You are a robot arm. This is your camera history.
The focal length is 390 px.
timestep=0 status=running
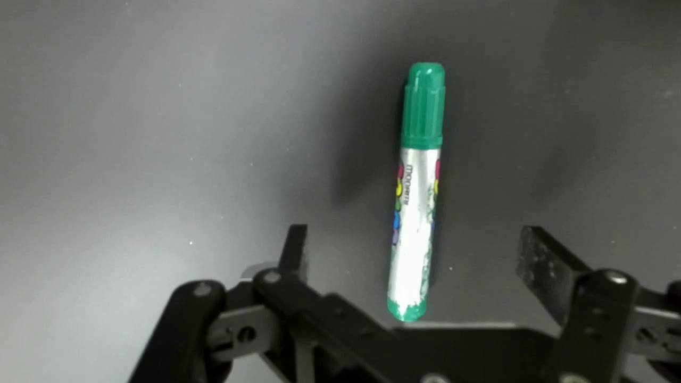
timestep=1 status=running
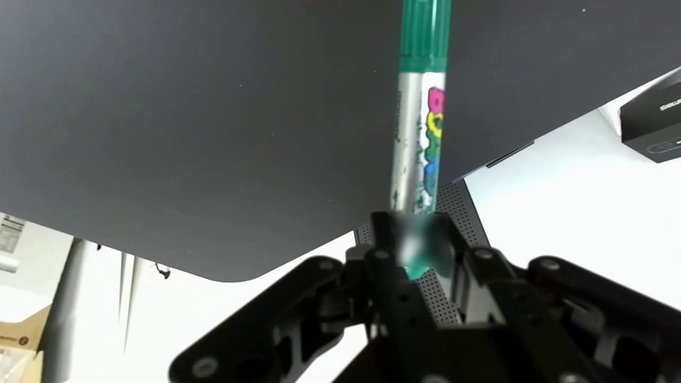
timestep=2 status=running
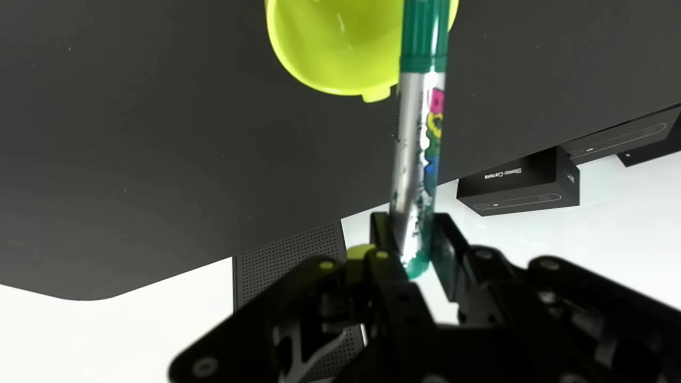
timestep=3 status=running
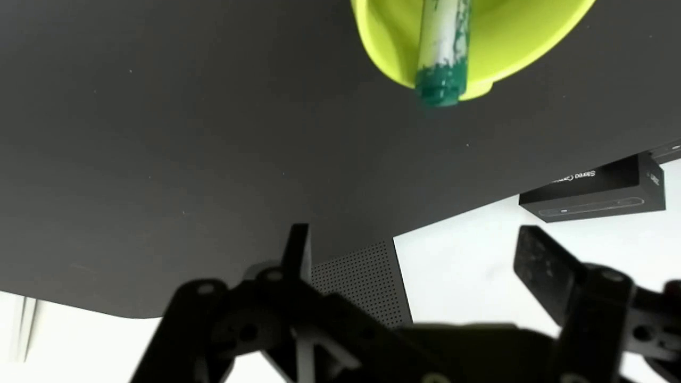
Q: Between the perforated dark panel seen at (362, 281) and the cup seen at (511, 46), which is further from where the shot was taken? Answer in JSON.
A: {"answer": "perforated dark panel"}
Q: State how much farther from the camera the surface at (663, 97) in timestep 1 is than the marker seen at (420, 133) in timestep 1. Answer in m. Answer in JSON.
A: {"answer_m": 0.489}
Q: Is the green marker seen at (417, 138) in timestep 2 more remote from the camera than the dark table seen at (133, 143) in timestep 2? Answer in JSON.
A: {"answer": false}
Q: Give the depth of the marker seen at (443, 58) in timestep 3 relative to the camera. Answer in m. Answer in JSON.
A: {"answer_m": 0.162}
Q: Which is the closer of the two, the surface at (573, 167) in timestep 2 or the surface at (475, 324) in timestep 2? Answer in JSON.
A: {"answer": "surface at (475, 324) in timestep 2"}
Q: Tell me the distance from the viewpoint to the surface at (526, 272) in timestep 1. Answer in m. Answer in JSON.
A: {"answer_m": 0.125}
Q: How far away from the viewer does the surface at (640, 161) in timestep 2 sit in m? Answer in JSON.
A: {"answer_m": 0.779}
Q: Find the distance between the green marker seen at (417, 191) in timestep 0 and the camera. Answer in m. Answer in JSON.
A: {"answer_m": 0.167}
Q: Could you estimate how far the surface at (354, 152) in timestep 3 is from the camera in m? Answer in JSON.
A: {"answer_m": 0.344}
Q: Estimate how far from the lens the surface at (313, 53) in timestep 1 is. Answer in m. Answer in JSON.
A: {"answer_m": 0.310}
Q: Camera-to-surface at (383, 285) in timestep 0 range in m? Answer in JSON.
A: {"answer_m": 0.203}
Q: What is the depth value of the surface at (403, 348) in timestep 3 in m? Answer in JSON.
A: {"answer_m": 0.078}
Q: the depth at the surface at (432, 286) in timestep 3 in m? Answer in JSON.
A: {"answer_m": 0.866}
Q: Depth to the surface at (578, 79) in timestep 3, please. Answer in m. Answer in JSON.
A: {"answer_m": 0.308}
